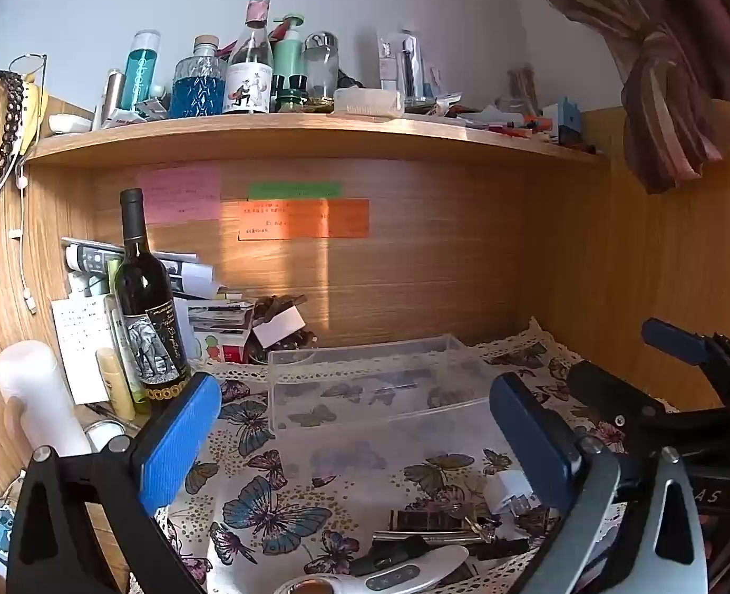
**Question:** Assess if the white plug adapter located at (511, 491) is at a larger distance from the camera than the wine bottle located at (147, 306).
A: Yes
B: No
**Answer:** B

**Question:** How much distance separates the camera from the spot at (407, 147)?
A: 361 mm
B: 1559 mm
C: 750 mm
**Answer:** A

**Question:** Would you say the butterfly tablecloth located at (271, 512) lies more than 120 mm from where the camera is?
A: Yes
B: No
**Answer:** A

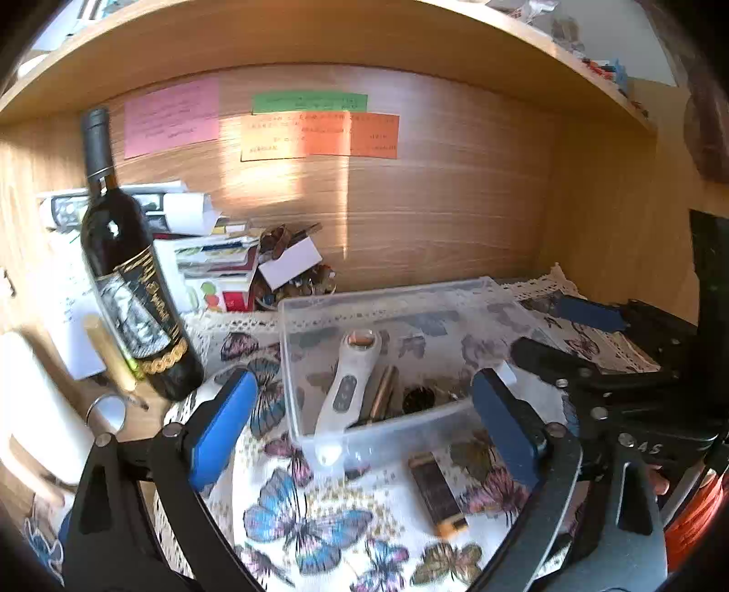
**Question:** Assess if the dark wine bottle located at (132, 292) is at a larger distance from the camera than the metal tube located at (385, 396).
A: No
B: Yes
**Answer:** A

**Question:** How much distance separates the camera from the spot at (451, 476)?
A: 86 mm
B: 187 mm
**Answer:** B

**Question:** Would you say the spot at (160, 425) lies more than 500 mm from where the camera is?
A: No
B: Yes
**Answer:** A

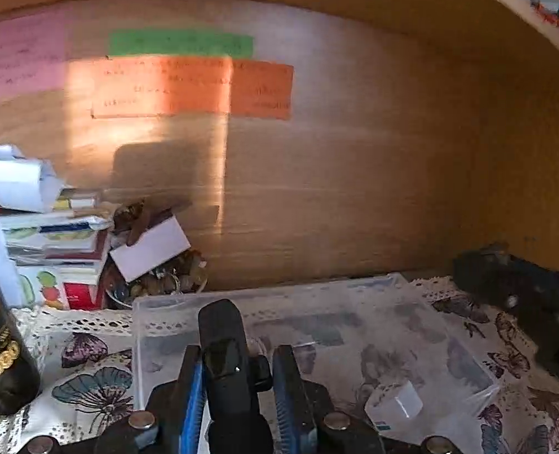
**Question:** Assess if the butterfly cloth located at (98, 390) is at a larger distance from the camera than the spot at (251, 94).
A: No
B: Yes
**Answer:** A

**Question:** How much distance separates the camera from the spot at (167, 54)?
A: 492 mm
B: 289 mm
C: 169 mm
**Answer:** B

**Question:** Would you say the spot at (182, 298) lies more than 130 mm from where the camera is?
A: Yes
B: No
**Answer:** A

